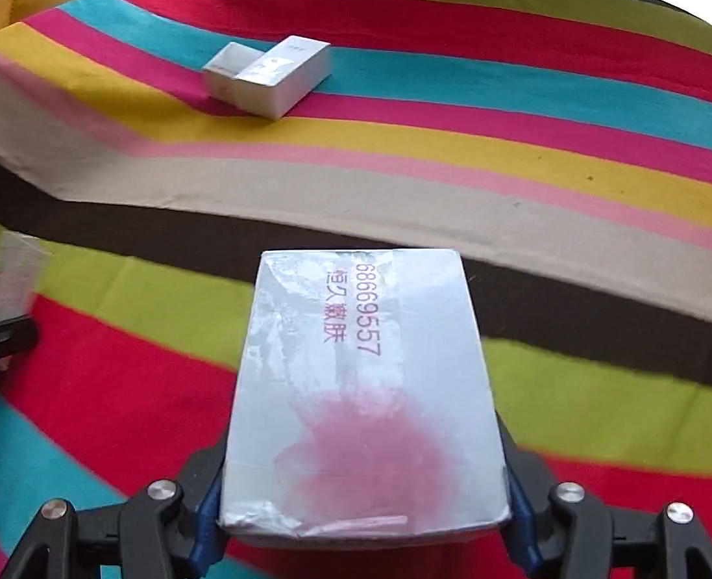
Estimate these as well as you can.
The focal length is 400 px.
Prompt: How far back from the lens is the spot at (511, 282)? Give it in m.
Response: Estimated at 0.169 meters.

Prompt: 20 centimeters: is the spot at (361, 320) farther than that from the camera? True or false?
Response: false

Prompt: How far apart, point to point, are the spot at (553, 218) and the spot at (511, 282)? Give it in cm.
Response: roughly 5.8 centimeters

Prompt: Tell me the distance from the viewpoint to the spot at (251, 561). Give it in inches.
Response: That's 4.3 inches.

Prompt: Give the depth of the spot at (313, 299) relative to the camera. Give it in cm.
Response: Around 11.6 centimeters.

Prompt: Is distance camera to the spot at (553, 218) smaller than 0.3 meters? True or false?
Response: true

